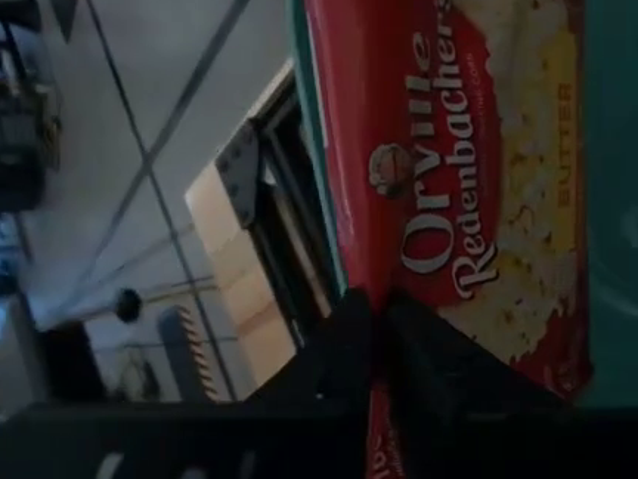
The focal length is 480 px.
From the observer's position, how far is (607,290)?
19.5cm

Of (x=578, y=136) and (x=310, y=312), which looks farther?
(x=310, y=312)

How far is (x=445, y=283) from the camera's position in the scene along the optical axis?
110mm

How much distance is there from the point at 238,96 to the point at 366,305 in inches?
67.46

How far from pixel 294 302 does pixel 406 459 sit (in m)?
0.250

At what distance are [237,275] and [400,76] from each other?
0.338 meters

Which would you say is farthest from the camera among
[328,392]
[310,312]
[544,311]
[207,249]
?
[207,249]

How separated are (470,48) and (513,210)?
0.136 ft

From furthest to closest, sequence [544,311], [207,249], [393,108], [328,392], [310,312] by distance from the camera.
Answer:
[207,249] → [310,312] → [544,311] → [393,108] → [328,392]

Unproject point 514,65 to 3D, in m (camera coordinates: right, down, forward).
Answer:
(0.048, -0.043, 0.115)

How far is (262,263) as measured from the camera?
35.0 centimetres

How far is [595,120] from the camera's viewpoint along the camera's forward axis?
0.183m

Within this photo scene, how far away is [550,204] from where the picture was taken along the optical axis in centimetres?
12.8

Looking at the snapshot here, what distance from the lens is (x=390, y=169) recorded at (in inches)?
3.91

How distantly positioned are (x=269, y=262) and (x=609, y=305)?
0.717ft

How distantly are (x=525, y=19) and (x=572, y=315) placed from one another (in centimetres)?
8.5

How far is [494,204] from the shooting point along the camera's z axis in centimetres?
11.6

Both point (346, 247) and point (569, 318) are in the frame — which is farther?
point (569, 318)

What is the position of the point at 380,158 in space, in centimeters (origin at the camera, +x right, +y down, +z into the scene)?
(1.3, -1.7, 9.8)

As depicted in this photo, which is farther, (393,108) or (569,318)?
(569,318)

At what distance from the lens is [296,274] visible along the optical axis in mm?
341

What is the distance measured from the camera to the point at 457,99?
10.6 cm

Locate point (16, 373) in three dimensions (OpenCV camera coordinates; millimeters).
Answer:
(-324, 144, 527)
